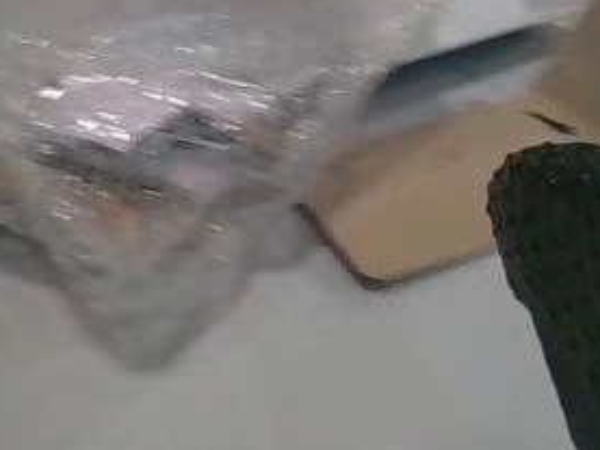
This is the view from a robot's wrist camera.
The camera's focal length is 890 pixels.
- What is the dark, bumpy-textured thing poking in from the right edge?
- It looks like one of the gripper's fingers.
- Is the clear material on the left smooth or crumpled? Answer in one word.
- Crumpled
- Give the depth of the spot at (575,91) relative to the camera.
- 28.7 centimeters from the camera.
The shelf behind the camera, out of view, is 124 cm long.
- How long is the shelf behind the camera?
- The shelf is 124 cm long.
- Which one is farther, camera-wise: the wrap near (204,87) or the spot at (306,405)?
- The wrap near (204,87) lies farther out.
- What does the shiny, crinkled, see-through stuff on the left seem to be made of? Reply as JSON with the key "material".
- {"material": "plastic"}
